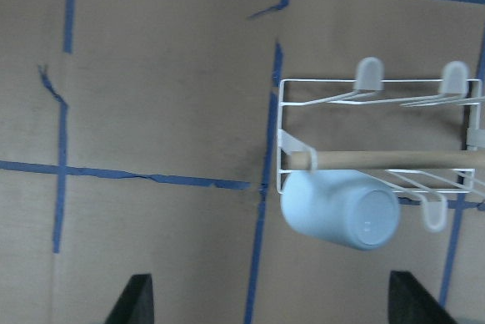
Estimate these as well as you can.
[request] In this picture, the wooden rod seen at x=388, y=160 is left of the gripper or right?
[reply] right
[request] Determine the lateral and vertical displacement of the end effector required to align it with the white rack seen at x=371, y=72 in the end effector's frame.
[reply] 8.6 cm right; 9.9 cm up
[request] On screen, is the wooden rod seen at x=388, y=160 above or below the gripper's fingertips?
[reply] above
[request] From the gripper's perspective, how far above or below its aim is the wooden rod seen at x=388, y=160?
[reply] 3.4 cm up
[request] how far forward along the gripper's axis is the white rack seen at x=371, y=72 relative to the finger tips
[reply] 14.0 cm
